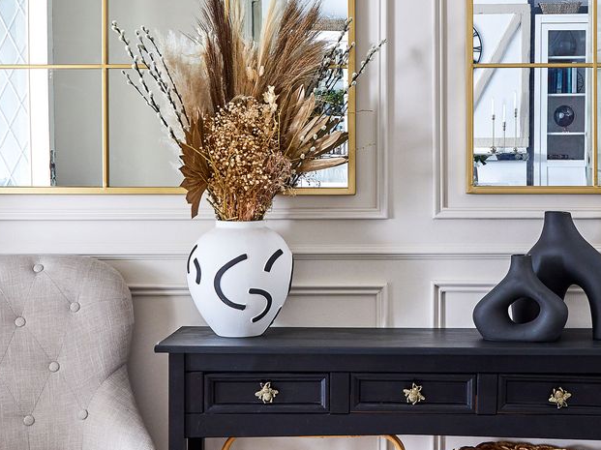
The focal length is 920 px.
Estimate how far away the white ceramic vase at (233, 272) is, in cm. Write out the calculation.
Edges: (239, 222), (239, 338)
Real size ≈ 27.6 cm
Apparent size = 338 - 222 = 116 px
Depth = focal length · real size / apparent size = 920 · 27.6 / 116 = 218.9 cm
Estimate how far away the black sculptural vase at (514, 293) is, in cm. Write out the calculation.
Edges: (472, 313), (568, 313)
Real size ≈ 22.6 cm
Apparent size = 568 - 472 = 96 px
Depth = focal length · real size / apparent size = 920 · 22.6 / 96 = 216.6 cm
